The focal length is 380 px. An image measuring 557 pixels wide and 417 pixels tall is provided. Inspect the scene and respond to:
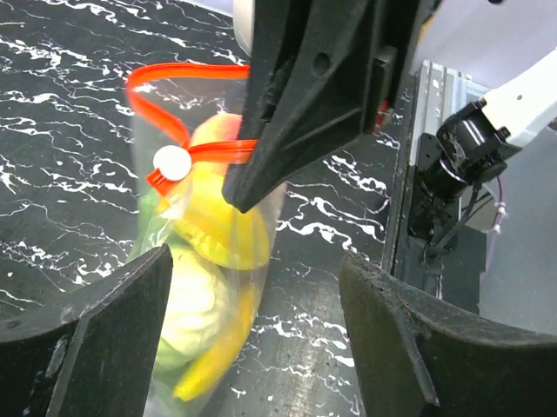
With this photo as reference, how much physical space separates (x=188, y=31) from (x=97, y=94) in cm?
20.8

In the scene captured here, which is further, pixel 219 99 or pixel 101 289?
pixel 219 99

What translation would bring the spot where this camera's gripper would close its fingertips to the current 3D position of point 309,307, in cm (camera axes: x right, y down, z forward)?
(4.7, 9.9, 30.4)

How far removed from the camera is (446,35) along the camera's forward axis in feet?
2.30

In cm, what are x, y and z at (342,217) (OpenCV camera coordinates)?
(8.8, 1.3, 52.5)

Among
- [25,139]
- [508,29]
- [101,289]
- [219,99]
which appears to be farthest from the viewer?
[508,29]

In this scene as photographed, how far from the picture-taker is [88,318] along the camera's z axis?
7.9 centimetres

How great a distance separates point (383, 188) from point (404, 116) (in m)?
0.17

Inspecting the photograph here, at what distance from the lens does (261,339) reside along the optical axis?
1.385 feet

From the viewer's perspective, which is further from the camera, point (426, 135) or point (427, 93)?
point (427, 93)

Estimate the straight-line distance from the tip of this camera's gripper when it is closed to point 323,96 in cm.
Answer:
8.3

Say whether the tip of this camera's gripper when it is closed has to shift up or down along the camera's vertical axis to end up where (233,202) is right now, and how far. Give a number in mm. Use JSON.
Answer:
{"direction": "up", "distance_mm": 23}

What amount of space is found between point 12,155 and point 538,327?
2.371ft

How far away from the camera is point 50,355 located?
0.06 metres

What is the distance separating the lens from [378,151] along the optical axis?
1.971ft

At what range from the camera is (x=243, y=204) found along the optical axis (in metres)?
0.19

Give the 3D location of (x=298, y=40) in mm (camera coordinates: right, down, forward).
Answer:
(9, -75, 169)

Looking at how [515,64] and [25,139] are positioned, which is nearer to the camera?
[25,139]

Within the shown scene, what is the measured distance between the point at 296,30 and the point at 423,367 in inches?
5.64

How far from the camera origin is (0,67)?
0.53m

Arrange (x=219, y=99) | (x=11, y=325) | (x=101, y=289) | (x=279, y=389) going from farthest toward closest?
1. (x=219, y=99)
2. (x=279, y=389)
3. (x=101, y=289)
4. (x=11, y=325)

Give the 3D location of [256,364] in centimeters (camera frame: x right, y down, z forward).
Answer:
(-2.4, 17.1, 40.8)

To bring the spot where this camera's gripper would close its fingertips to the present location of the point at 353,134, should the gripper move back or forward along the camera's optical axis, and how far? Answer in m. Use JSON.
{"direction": "forward", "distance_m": 0.059}

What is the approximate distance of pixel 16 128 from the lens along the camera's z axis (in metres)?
0.49

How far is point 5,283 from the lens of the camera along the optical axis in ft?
1.29

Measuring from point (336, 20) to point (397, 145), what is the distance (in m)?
0.50

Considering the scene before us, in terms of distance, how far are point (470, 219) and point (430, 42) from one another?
363 millimetres
